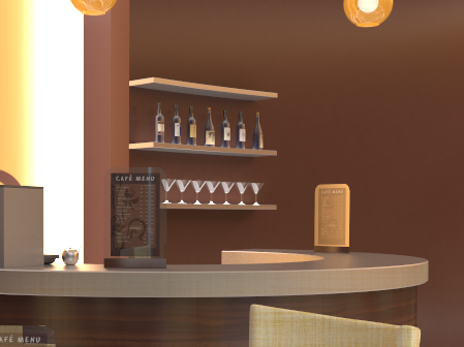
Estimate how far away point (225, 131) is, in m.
6.933
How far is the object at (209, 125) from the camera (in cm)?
687.6
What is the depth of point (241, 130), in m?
7.029
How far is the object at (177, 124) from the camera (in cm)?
664.6
